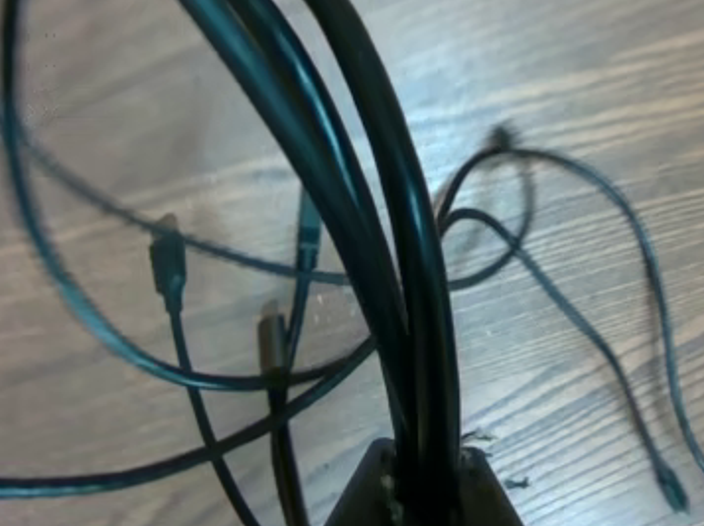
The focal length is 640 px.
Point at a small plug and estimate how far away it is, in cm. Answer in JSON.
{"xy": [168, 257], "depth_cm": 35.0}
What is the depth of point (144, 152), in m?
0.348
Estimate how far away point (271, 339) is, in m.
0.358
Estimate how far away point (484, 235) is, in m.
0.370
